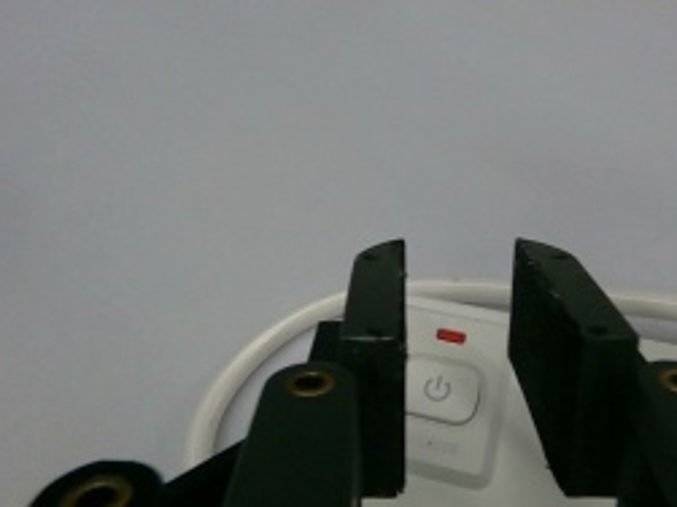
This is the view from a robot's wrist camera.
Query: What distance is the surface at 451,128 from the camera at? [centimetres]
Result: 21.5 cm
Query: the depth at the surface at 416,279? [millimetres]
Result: 165 mm
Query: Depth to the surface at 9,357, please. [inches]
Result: 7.1 in
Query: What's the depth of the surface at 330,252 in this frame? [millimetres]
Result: 188 mm
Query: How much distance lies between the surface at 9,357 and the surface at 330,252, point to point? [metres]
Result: 0.097 m
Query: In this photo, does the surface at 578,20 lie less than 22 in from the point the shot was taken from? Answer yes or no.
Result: yes
